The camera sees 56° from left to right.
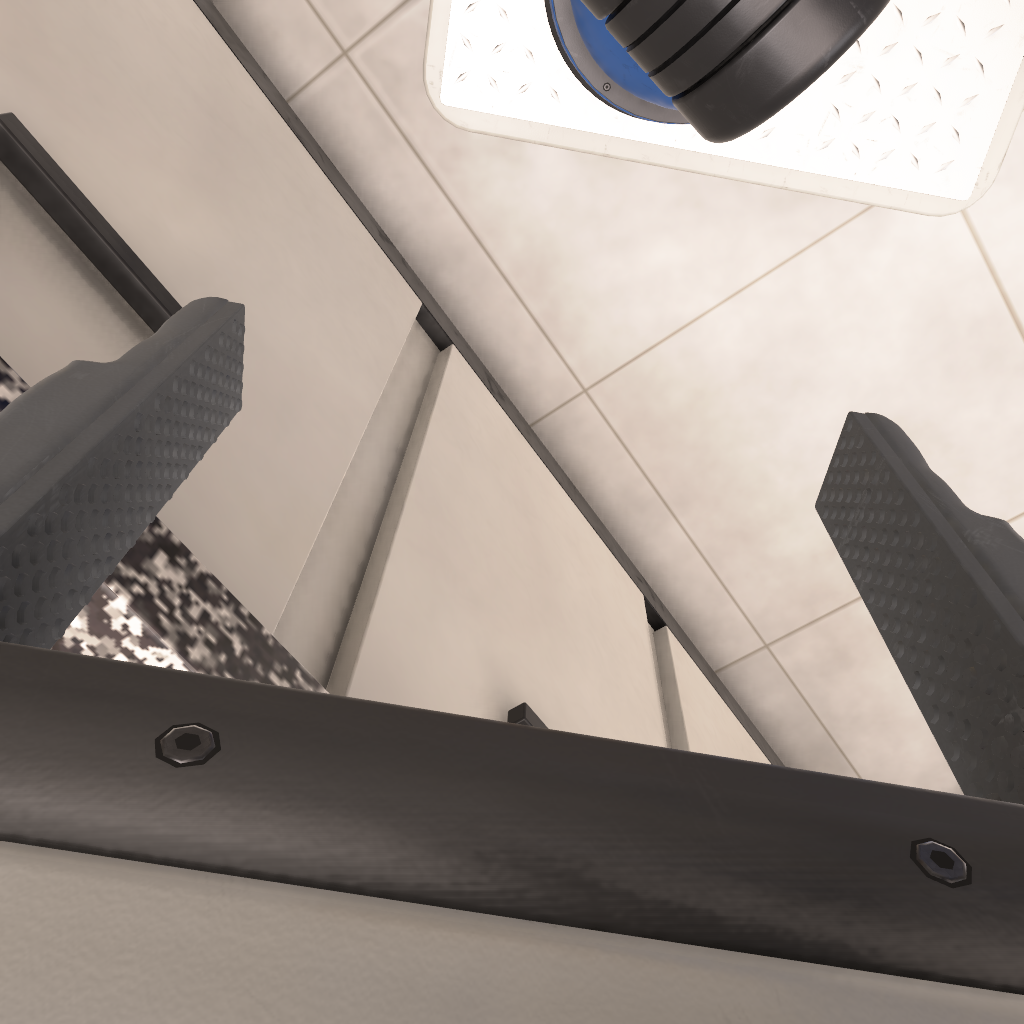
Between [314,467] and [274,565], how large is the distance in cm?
12.8

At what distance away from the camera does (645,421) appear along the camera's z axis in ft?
4.236

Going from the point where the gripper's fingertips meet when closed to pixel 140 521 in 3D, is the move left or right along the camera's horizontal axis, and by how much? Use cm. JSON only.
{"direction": "left", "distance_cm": 6.7}

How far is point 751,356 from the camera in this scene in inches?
48.96

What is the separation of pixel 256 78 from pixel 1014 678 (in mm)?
1124

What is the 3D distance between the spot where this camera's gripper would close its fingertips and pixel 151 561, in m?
0.211

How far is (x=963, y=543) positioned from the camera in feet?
0.504

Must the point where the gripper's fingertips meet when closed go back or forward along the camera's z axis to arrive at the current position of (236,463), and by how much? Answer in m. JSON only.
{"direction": "forward", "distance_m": 0.387}

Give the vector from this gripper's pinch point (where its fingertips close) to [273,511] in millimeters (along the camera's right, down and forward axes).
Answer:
(-157, 22, 395)

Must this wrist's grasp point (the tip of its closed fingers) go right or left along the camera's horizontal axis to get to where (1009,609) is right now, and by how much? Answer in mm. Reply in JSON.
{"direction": "right", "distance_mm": 65}

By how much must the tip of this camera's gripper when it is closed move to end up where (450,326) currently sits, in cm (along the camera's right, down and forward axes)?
(-8.5, -21.4, 101.1)

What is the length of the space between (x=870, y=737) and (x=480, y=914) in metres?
1.608

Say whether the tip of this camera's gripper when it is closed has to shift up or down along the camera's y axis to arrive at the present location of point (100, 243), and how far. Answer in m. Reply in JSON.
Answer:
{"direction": "up", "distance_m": 0.132}

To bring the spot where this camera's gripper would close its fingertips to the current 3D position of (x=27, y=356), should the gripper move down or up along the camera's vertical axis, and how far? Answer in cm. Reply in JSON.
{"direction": "up", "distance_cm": 5.6}

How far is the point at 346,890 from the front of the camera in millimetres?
63

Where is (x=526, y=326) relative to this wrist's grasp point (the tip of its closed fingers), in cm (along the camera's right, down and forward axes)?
(1.3, -21.8, 102.9)

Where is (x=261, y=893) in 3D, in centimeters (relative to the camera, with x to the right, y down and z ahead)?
(-1.6, 2.4, 6.1)

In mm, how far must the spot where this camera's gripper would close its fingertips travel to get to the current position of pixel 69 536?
105

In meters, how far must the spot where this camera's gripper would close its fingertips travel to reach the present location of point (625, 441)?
1.111

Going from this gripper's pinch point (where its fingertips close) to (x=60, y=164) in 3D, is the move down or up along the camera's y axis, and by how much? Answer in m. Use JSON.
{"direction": "up", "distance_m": 0.197}
